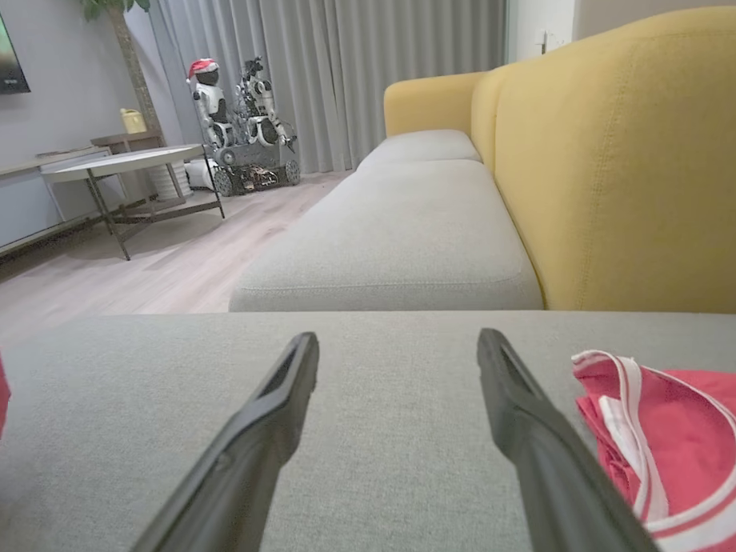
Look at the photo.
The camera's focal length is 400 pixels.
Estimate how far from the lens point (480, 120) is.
194.1 cm
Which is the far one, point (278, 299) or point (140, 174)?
point (140, 174)
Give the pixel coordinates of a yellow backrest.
(663, 151)
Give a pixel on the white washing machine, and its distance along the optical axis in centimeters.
No white washing machine in view, so I can't say.
